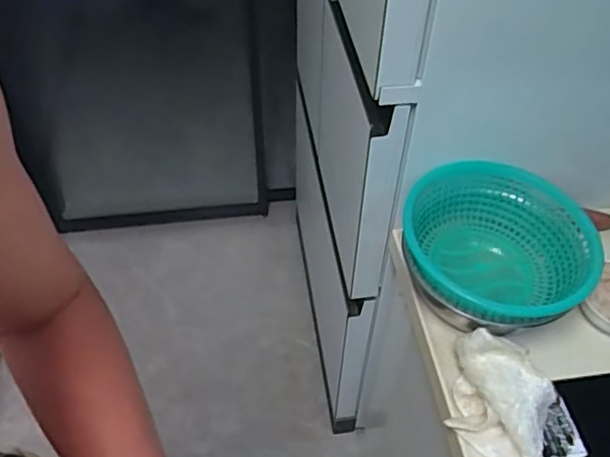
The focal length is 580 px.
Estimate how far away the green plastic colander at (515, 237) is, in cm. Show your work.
Opposite edges: (403, 247), (603, 247)
Physical size: about 28.2 cm
Apparent size = 603 - 403 = 200 px
Distance = focal length * physical size / apparent size = 580 * 28.2 / 200 = 81.8 cm
